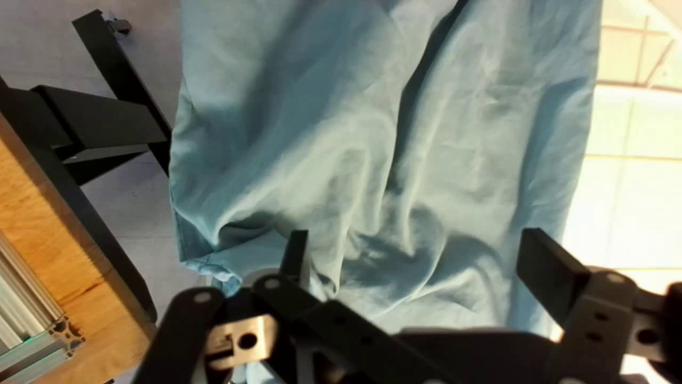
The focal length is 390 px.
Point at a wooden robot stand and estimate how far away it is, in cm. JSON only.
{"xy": [80, 288], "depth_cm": 41.2}
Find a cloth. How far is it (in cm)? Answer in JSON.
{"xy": [341, 139], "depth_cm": 27.5}
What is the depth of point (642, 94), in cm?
36.5
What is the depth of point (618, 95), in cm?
36.1
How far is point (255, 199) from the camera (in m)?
0.270
